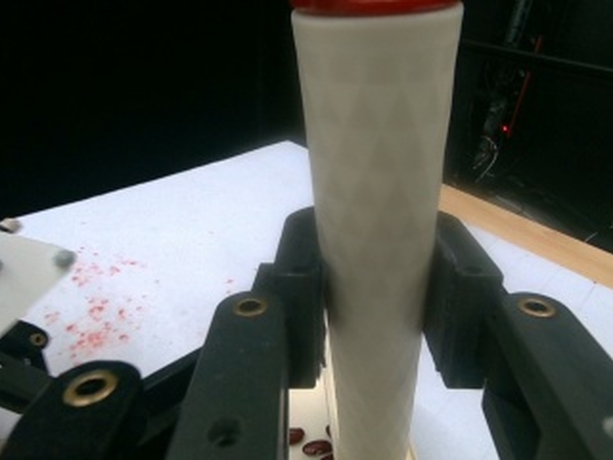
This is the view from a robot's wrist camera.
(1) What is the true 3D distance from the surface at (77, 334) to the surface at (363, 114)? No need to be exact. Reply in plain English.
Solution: The actual distance between the surface at (77, 334) and the surface at (363, 114) is close to 275 millimeters.
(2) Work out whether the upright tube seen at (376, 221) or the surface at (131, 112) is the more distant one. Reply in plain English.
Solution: Between the surface at (131, 112) and the upright tube seen at (376, 221), the one that lies farther from the camera is the surface at (131, 112).
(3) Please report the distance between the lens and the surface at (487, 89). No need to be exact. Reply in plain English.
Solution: The distance between the lens and the surface at (487, 89) is 1731 millimeters.
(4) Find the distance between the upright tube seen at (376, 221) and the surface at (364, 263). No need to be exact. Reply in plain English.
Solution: The upright tube seen at (376, 221) and the surface at (364, 263) are 10 millimeters apart.
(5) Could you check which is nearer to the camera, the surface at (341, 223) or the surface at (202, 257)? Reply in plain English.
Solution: Looking at the surface at (341, 223) and the surface at (202, 257), what sits nearer the lens is the surface at (341, 223).
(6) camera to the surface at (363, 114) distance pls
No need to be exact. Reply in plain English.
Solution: The surface at (363, 114) is at a depth of 64 millimeters.
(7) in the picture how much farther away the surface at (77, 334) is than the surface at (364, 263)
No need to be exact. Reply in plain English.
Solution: The difference in camera distance, the surface at (77, 334) minus the surface at (364, 263), is 197 millimeters.
